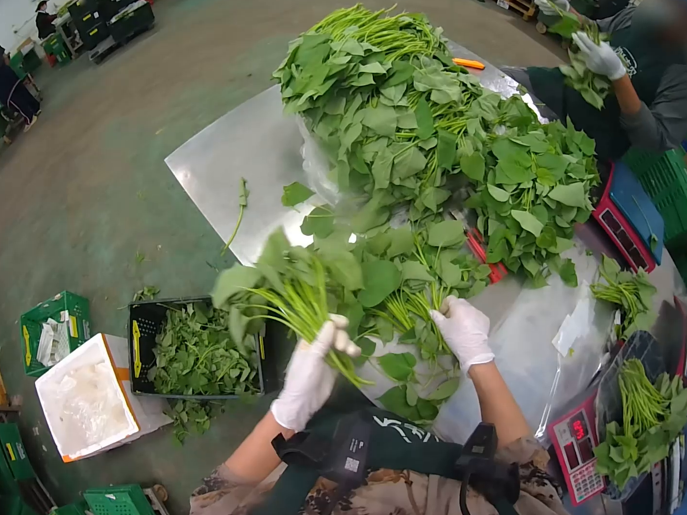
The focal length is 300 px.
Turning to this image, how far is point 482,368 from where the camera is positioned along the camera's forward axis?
1.248 ft

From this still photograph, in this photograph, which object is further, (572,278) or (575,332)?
(572,278)

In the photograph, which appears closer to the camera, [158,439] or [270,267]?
[270,267]

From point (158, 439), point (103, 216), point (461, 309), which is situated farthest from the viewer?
point (103, 216)

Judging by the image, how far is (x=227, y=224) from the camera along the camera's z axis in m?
0.569

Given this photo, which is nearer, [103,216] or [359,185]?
[359,185]

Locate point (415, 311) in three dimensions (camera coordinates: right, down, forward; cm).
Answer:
(12.8, 9.6, 51.4)

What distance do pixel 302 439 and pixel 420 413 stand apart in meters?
0.299

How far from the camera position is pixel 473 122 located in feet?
1.606

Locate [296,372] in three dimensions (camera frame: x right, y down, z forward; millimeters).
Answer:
(-57, 140, 338)

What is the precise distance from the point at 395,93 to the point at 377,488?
20.80 inches

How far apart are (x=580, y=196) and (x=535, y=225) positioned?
0.390 ft

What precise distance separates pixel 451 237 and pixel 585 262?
41.4 centimetres

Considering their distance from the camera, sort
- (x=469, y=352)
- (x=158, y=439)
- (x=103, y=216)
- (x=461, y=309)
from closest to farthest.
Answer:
1. (x=469, y=352)
2. (x=461, y=309)
3. (x=158, y=439)
4. (x=103, y=216)

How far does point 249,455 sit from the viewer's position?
299mm

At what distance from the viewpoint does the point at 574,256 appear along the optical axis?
57.3cm

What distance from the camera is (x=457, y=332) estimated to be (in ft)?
1.389

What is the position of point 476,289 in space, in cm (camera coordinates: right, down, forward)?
(25.2, 6.0, 52.0)

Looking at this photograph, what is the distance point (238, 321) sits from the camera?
38.5 centimetres

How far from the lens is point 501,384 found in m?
0.363

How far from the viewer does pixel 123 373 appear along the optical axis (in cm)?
85.3

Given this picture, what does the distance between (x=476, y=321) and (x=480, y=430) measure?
21.7 cm

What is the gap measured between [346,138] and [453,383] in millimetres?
472
